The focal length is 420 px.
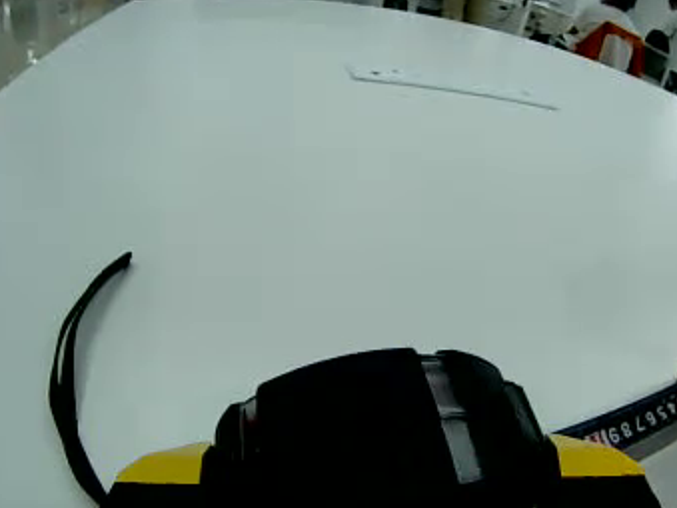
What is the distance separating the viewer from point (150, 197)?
0.254 metres

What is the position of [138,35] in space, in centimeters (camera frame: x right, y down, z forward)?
(-31.8, -32.4, 53.7)

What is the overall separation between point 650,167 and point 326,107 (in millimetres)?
408

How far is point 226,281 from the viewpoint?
212 mm

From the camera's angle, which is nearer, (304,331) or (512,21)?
(304,331)

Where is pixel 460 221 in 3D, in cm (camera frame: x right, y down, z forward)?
(8.1, -2.2, 27.3)

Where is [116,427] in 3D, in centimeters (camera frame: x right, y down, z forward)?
(-9.2, 6.9, 14.5)

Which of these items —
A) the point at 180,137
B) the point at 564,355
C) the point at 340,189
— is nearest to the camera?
the point at 564,355

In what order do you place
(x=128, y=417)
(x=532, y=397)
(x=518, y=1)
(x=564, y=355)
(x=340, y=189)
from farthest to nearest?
(x=518, y=1) > (x=340, y=189) > (x=564, y=355) > (x=532, y=397) > (x=128, y=417)

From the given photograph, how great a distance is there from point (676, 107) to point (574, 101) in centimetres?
60.9

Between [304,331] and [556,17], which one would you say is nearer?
[304,331]

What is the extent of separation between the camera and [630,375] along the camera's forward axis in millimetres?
187

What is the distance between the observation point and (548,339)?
0.667 feet

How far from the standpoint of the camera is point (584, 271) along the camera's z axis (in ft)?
0.818

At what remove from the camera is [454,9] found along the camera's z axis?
9.367 feet

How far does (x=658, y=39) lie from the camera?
3.256m

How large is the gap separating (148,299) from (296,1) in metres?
0.874

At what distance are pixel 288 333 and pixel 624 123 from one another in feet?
2.130

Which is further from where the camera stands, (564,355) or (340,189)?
(340,189)

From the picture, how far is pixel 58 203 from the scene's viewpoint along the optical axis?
0.238 metres

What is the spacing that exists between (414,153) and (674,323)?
24.3 cm

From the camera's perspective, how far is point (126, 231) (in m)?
0.228

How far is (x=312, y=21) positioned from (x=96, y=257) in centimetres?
63.0
